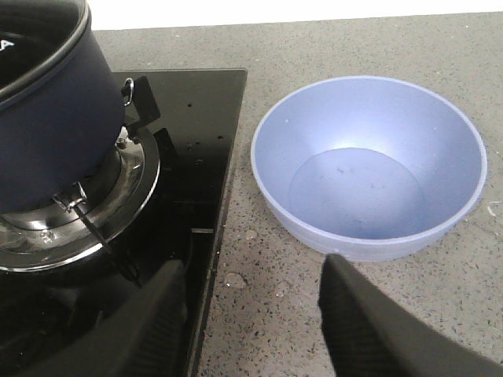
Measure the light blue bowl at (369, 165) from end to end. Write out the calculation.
Real span ≈ 14.1 cm
Opposite edges: (253, 168), (486, 168)
Apparent span = 486 - 253 = 233 px
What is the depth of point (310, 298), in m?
0.27
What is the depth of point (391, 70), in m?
0.42
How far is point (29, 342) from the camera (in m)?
0.27
